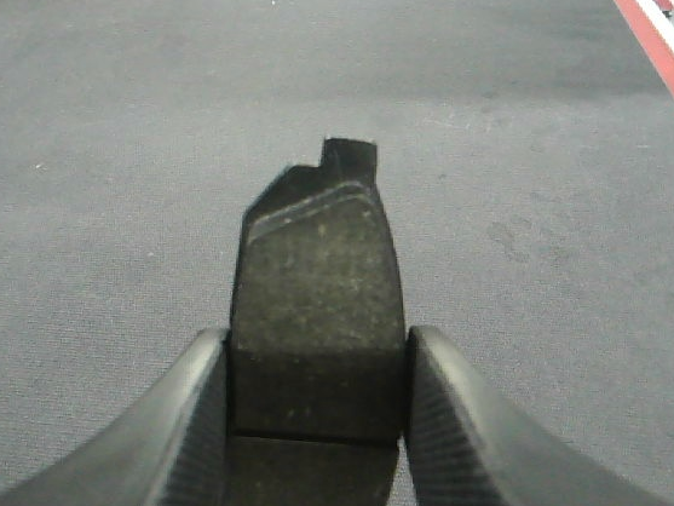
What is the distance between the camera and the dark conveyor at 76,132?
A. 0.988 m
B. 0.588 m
B. 0.588 m
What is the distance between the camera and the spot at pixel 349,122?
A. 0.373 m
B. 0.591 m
B. 0.591 m
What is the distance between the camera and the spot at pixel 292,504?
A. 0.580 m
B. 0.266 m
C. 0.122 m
C. 0.122 m
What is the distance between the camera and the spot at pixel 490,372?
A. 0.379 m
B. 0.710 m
A. 0.379 m
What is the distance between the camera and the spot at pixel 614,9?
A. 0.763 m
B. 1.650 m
A. 0.763 m
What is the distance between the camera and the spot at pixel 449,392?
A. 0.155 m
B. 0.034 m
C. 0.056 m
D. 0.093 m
D. 0.093 m
